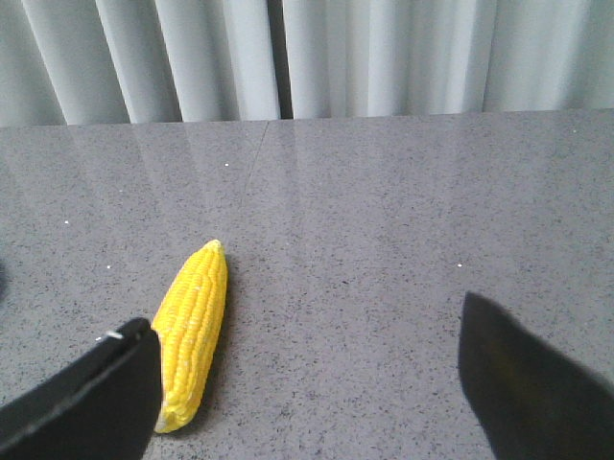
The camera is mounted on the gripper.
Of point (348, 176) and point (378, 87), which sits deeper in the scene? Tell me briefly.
Looks like point (378, 87).
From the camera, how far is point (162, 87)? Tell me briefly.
Around 74.1 cm.
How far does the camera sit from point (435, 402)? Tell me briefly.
32.3 cm or so.
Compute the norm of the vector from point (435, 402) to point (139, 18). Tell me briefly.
Looks like 62.8 cm.
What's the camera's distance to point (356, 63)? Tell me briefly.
Looks like 67.6 cm.
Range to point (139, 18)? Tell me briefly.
About 67.5 cm from the camera.
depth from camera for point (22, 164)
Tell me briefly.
Its depth is about 65.9 cm.
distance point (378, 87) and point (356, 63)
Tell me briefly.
The distance is about 4.6 cm.
